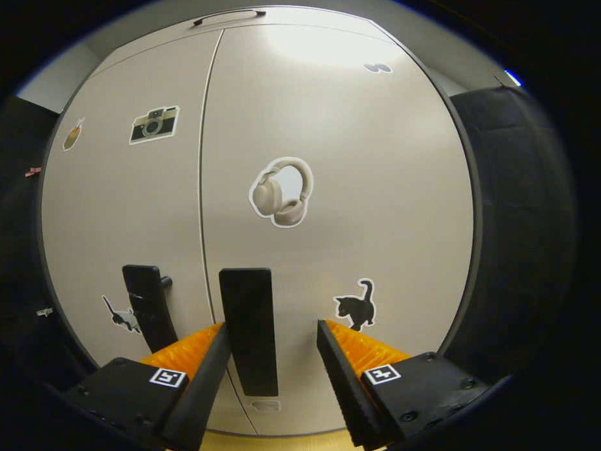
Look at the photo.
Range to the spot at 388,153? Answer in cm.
about 15.1 centimetres
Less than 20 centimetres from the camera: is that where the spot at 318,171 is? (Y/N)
Y
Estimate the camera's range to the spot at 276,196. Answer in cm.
about 14.3 centimetres
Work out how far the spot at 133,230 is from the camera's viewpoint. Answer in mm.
about 129 millimetres
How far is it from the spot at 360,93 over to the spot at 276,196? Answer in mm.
about 134 millimetres
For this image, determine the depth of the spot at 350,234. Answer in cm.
about 15.0 centimetres
